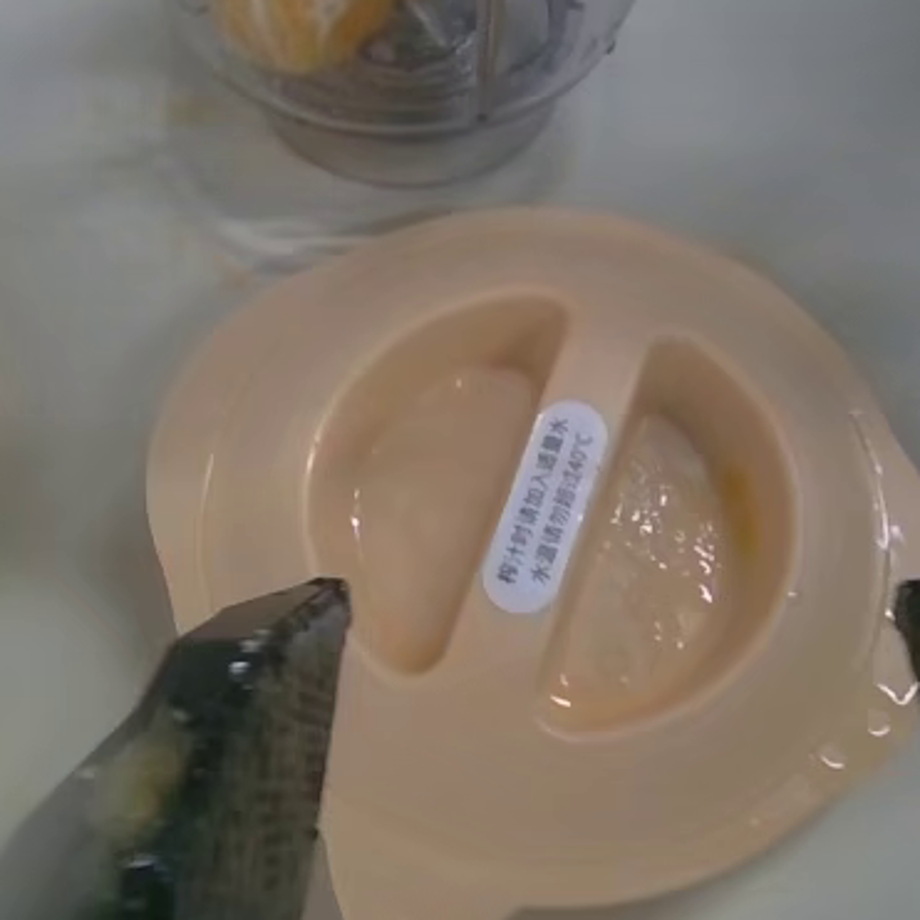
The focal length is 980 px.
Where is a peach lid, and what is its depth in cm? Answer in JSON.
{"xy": [621, 509], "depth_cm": 17.5}
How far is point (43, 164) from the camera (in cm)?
21.5
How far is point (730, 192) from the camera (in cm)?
22.2
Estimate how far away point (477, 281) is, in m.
0.18
